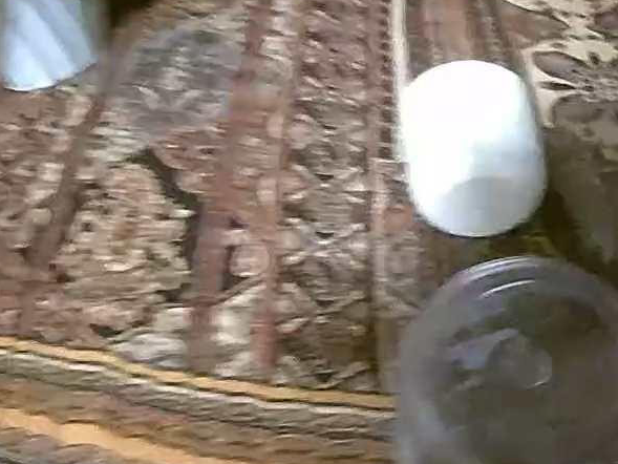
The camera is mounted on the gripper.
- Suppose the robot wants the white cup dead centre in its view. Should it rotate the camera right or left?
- right
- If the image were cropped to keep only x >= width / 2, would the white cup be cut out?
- no
